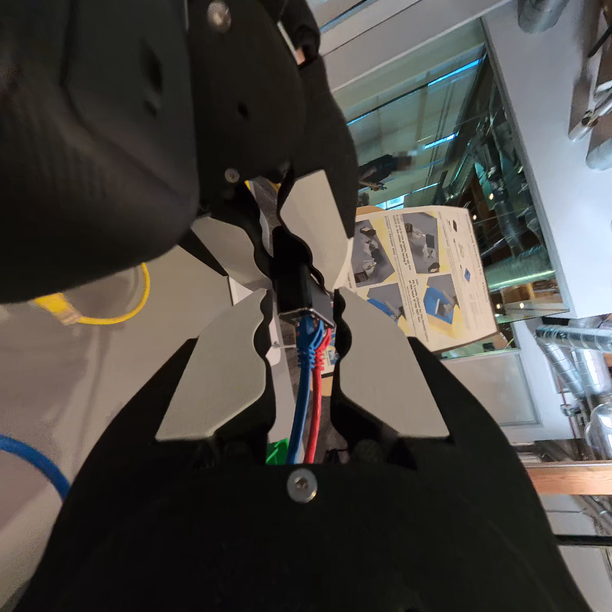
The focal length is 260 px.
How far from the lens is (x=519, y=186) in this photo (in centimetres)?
306.0

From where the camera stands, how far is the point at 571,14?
2.197 metres

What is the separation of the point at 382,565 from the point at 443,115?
5.677 metres

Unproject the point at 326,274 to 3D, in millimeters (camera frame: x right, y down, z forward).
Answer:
(12, -18, 153)

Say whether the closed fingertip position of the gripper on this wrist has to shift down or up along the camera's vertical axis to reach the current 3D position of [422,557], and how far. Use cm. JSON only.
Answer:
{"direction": "down", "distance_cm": 4.7}

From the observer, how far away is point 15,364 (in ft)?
0.721

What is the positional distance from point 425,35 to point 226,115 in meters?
3.650

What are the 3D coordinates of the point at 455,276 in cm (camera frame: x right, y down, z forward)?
(30.1, -5.9, 51.7)

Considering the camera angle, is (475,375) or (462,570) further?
(475,375)

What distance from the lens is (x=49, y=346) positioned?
243mm

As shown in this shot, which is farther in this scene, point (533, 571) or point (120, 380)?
point (120, 380)

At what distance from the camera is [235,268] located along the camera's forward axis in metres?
0.146

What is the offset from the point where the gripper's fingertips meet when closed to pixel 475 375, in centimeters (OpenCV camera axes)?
(238.3, 98.9, 345.8)

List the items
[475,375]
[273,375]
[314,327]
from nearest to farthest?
[314,327] < [273,375] < [475,375]

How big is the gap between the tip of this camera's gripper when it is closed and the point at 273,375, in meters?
0.512

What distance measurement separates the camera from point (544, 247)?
9.997 feet

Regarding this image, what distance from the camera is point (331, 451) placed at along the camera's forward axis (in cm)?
268.0

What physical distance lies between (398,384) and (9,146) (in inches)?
3.30

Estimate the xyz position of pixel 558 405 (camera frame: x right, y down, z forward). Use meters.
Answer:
(3.179, 1.256, 3.227)

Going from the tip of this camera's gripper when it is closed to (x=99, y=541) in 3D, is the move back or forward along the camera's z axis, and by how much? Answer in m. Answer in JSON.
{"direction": "back", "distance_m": 0.099}

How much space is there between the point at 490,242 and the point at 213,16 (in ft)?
19.182

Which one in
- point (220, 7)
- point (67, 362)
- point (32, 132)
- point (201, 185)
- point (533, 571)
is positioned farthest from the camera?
point (67, 362)

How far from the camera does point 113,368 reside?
0.290 meters

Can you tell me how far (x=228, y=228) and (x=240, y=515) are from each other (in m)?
0.112

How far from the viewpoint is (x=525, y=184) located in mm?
2954

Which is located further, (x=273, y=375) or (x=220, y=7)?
(x=273, y=375)

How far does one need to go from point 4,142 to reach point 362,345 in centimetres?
8.7
